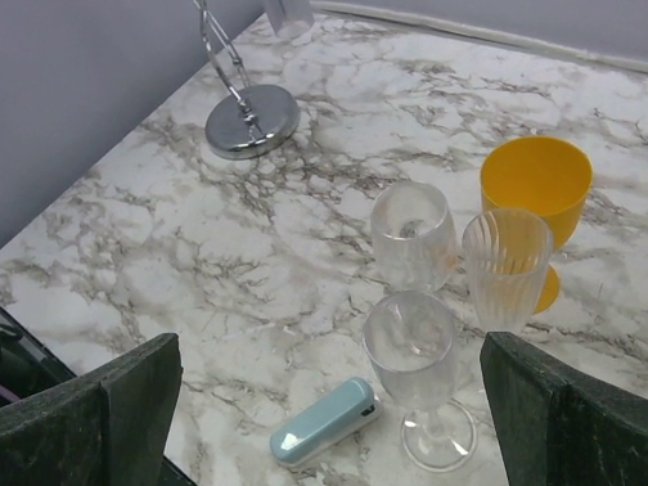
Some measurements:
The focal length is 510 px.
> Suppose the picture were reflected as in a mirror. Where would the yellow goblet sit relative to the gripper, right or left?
Left.
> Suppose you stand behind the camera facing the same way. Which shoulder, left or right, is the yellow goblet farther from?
Left.
